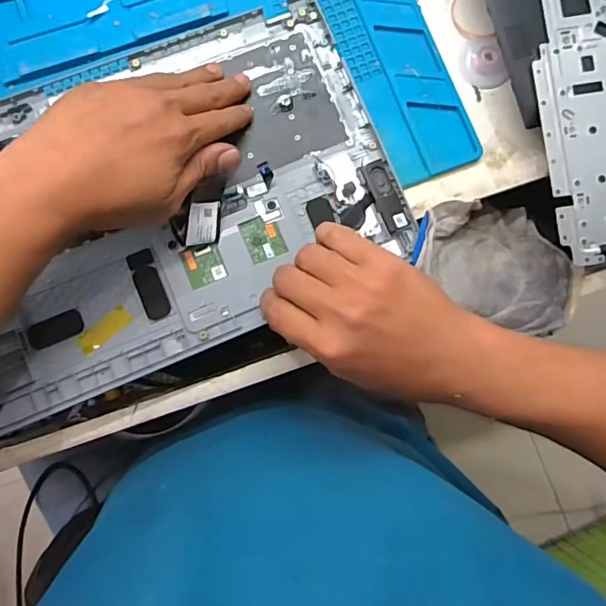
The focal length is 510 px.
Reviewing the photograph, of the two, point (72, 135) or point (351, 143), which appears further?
point (351, 143)

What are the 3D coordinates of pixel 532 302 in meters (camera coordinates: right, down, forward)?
(0.186, -0.004, 0.437)

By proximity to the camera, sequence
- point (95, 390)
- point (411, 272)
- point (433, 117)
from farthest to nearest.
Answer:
point (433, 117) → point (95, 390) → point (411, 272)

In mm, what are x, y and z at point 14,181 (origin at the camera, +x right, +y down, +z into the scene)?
(-160, -67, 261)

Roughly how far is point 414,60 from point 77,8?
28.0 centimetres

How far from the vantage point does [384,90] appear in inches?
16.06

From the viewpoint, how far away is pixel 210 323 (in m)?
0.379

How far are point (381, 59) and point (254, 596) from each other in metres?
0.385

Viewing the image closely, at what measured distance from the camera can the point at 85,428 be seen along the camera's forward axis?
396 mm

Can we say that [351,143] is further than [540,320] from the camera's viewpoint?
No

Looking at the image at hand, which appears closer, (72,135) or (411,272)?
(72,135)

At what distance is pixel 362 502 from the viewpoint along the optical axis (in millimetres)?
315

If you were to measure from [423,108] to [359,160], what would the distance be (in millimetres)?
72

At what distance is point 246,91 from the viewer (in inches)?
14.96

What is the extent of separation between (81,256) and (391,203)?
243 millimetres

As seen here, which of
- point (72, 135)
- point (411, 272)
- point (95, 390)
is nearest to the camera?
point (72, 135)

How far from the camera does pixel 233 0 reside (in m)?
0.390

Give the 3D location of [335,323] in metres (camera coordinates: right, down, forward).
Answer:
(0.018, 0.011, 0.309)

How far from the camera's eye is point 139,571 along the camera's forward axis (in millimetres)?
293

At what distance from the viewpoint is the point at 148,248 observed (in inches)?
14.82

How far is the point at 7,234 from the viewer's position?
257 millimetres

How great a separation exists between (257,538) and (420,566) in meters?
0.089

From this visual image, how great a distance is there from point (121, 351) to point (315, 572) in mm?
198
